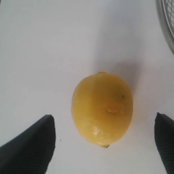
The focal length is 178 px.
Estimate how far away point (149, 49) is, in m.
0.20
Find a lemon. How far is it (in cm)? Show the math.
Pixel: (102, 108)
Edge pixels: (93, 143), (110, 74)
Size in the image = sqrt((110 - 93)^2 + (143 - 74)^2) = 71 px
Real size: about 6.3 cm
Distance from the camera = focal length * real size / size in the image = 178 * 6.3 / 71 = 15.8 cm
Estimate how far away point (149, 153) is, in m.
0.18
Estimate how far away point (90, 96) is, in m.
0.16
